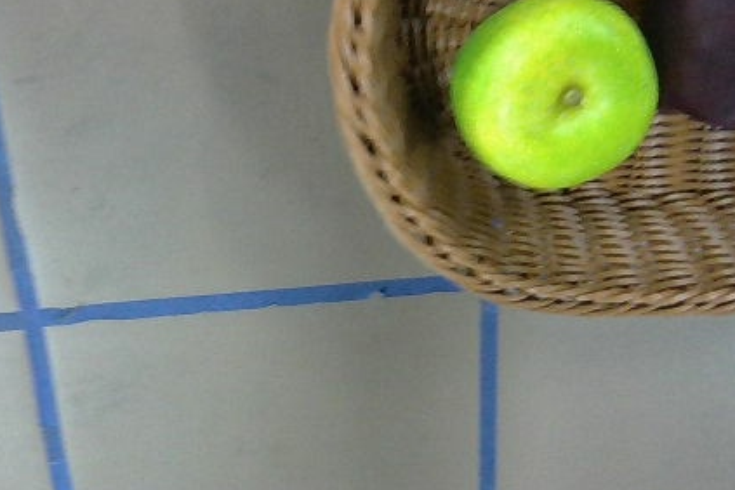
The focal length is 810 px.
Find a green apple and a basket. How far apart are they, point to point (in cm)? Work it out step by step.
Green apple: at (556, 87), depth: about 31.8 cm
Basket: at (377, 143), depth: about 32.5 cm
Offset across the image: about 7.3 cm
Depth offset = 32.5 - 31.8 = 0.7 cm
Distance = sqrt(offset across the image^2 + depth offset^2) = sqrt(7.3^2 + 0.7^2) = 7.3 cm
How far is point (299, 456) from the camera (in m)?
0.45
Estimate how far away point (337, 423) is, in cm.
44.3
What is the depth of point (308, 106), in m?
0.39
